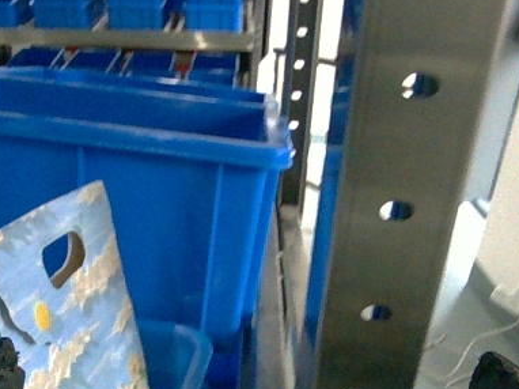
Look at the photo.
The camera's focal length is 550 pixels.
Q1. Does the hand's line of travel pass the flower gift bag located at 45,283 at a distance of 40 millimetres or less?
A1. Nope.

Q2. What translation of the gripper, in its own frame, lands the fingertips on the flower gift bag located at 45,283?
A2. 69 millimetres to the left, 51 millimetres down, 95 millimetres forward.

